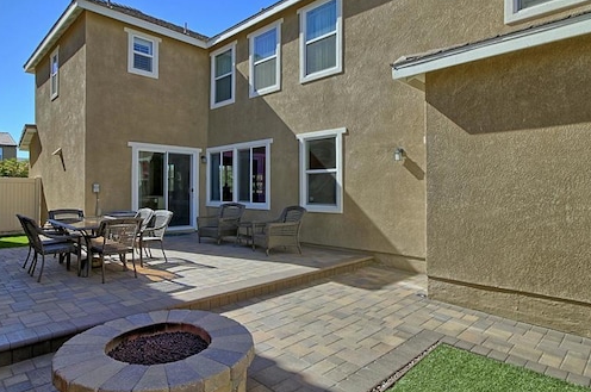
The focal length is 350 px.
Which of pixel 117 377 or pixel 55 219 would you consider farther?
pixel 55 219

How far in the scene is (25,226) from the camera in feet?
19.2

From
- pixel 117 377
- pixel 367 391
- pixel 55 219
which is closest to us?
pixel 117 377

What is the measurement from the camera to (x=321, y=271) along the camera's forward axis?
682 cm

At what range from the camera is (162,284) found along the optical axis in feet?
18.5

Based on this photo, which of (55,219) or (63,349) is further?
(55,219)

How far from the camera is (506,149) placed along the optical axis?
521 centimetres

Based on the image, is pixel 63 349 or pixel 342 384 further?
pixel 342 384

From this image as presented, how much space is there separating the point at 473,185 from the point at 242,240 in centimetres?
595

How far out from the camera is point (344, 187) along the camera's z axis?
870cm

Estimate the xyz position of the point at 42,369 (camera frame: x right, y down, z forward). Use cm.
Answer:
(-244, 167, 321)

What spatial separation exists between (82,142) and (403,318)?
371 inches

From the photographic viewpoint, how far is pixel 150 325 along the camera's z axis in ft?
10.4

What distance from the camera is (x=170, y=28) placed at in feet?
36.2

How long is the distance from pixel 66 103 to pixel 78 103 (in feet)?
4.33

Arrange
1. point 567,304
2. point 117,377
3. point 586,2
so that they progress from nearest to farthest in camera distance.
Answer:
point 117,377
point 567,304
point 586,2

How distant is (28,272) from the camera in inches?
241

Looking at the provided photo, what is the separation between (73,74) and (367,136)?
899cm

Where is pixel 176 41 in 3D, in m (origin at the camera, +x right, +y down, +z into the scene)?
(-3.97, -5.16, 11.44)

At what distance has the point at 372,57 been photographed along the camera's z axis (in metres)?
8.30

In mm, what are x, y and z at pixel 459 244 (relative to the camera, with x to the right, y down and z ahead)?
(2447, 736, 5583)

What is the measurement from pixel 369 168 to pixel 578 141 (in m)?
3.97

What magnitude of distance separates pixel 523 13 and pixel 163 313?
7.40 meters
